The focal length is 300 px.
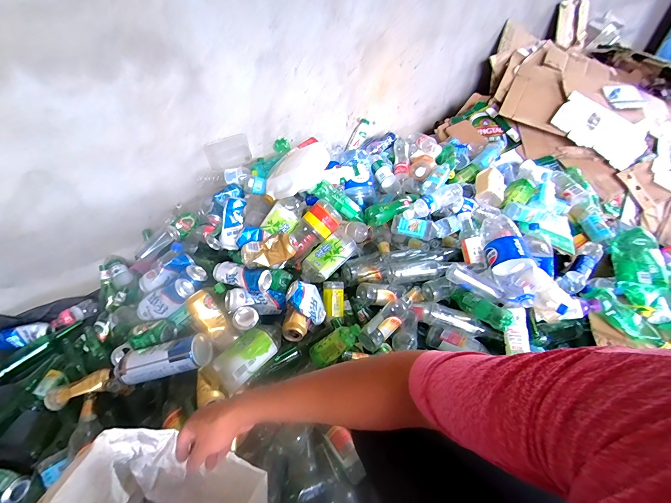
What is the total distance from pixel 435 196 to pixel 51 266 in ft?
4.437

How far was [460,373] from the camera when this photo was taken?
1.033 feet

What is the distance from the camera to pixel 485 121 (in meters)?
1.408

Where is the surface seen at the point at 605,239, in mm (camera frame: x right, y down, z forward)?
(988, -43, 1103)

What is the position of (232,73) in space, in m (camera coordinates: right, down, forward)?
(-0.358, -0.619, 1.050)

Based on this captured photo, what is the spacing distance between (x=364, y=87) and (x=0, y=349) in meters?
1.699

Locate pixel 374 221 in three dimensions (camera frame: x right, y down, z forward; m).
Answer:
(0.129, -0.099, 0.989)

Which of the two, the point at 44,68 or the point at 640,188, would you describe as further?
the point at 640,188

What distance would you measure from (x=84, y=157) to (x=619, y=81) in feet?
7.471

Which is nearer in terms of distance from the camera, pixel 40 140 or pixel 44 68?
pixel 44 68

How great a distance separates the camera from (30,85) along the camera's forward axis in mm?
809

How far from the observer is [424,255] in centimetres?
107.9

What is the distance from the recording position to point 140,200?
1.123m

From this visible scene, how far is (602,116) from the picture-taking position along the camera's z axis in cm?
131.6

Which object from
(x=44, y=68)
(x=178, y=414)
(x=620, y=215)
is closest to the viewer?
(x=178, y=414)

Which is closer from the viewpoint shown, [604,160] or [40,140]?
[40,140]

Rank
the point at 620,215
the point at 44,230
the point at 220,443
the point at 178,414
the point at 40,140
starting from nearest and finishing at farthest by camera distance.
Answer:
the point at 220,443, the point at 178,414, the point at 40,140, the point at 44,230, the point at 620,215

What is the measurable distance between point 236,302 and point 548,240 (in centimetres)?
98.3

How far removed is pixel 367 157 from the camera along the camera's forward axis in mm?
1108

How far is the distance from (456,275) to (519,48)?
145.1 cm

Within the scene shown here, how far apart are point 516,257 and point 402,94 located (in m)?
1.014

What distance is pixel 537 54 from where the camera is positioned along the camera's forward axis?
150.4 cm

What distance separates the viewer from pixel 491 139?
4.589 feet
